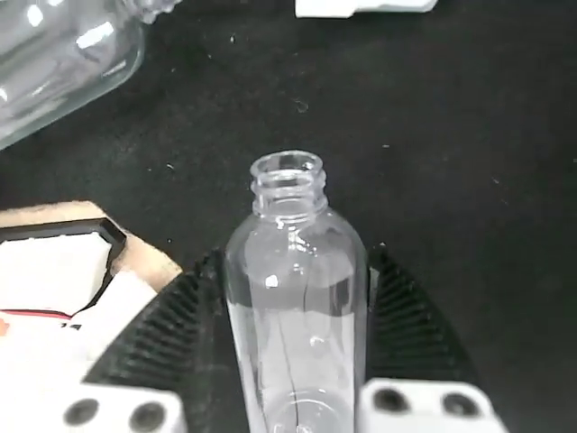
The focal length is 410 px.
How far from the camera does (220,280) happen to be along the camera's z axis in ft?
0.402

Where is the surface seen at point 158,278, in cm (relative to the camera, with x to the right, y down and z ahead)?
(-5.7, 3.1, 18.8)

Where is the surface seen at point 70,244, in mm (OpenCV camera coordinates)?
(-88, 14, 171)

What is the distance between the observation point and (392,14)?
140 mm

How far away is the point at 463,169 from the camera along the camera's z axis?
165 mm

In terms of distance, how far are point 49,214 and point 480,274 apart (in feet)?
0.626

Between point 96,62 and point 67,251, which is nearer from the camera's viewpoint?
point 96,62

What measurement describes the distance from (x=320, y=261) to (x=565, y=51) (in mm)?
117

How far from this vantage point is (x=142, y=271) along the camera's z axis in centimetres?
18.6

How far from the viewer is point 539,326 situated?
201 mm

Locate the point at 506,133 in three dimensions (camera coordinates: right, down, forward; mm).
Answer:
(85, -30, 158)

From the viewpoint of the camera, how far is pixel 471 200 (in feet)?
0.561

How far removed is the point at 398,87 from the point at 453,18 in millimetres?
28

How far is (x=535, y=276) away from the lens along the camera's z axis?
188 mm

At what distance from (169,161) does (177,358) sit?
9.1 centimetres

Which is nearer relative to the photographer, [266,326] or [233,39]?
[266,326]

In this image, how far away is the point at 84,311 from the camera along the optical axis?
0.174 metres

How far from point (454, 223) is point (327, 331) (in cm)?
8.6

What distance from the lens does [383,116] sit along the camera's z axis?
6.11 inches

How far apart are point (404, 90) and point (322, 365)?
0.329 feet

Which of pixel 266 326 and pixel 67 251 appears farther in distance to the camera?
pixel 67 251

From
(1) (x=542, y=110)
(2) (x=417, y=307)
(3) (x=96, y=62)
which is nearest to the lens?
(2) (x=417, y=307)

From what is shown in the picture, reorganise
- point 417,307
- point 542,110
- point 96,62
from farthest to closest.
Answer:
point 542,110 > point 96,62 > point 417,307
